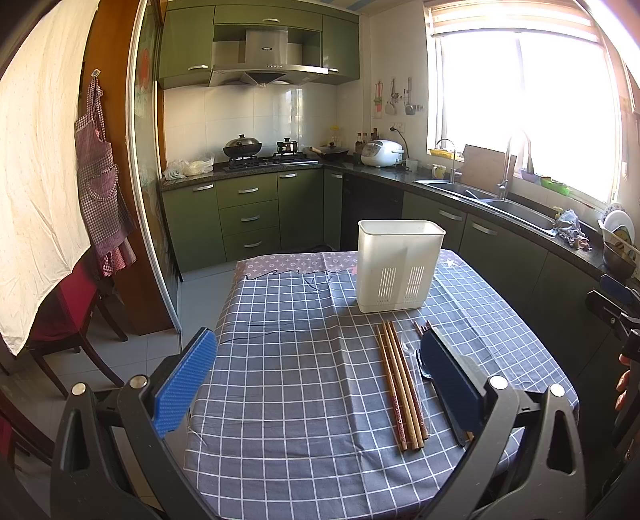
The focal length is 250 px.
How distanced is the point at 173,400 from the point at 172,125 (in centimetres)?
232.6

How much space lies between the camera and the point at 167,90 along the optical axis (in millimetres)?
1443

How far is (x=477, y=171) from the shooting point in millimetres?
1226

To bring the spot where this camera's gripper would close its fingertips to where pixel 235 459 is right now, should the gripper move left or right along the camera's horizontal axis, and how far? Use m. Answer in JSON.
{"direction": "left", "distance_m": 0.094}

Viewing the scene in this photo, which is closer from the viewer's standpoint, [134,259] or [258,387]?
[258,387]

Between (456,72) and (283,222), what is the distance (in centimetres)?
187.5

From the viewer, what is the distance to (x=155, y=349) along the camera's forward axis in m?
1.164

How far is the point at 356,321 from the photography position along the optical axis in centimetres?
42.5

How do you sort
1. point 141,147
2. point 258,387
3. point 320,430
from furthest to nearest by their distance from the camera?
point 141,147, point 258,387, point 320,430

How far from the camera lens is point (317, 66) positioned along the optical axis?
1.664 meters

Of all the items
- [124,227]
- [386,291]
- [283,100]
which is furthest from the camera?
[283,100]

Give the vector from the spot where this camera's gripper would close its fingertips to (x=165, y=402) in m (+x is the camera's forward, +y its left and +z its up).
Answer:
(-0.069, 0.051, -0.013)

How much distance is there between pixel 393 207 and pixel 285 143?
1152 mm

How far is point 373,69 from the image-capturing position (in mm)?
1718

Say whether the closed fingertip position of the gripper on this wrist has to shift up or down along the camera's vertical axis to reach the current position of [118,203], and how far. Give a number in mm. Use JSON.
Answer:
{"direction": "up", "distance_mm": 315}

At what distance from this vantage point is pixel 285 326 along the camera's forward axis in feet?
1.355

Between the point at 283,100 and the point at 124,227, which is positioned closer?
the point at 124,227

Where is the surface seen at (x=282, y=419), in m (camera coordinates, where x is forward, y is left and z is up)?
(0.260, 0.044, -0.195)

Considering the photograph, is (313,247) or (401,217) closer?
(401,217)

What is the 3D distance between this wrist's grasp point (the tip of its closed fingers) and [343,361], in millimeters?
242

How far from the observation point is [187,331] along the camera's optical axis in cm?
132.9

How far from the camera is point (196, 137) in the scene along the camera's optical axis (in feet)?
5.835

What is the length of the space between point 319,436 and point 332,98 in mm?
2737

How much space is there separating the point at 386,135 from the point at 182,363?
7.323ft

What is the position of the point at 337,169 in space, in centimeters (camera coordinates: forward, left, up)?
(174.5, -14.4, 69.5)

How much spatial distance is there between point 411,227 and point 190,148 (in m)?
2.105

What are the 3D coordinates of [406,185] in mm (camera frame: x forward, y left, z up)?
(1194, -466, 406)
